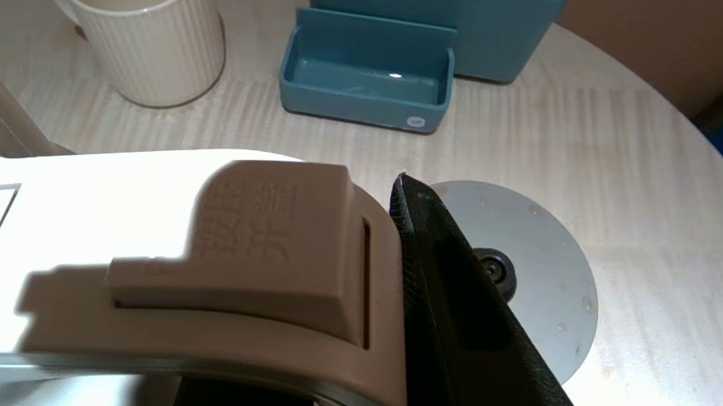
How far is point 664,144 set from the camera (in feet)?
1.31

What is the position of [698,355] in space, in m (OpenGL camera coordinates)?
(0.197, -0.090, -0.322)

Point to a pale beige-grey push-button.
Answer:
(265, 256)

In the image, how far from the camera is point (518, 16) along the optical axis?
349 millimetres

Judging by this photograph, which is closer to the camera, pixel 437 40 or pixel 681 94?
pixel 437 40

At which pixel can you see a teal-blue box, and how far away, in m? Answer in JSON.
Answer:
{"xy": [432, 17], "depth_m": 0.357}

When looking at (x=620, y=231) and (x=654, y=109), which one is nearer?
(x=620, y=231)

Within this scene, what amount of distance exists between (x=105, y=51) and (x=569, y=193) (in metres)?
0.33

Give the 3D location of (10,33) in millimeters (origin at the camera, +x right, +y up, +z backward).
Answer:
(-288, 140, -394)

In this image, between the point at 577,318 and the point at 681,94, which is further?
the point at 681,94

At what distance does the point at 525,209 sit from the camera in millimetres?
354

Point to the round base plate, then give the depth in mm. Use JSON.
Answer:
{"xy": [535, 272], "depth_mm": 330}

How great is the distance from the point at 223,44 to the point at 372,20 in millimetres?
118

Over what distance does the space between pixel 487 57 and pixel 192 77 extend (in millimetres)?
213

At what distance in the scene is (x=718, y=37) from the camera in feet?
1.99

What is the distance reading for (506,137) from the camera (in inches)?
15.35

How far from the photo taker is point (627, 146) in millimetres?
394

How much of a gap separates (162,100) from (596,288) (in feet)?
1.04

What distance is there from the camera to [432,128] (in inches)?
14.74

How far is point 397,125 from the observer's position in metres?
0.38
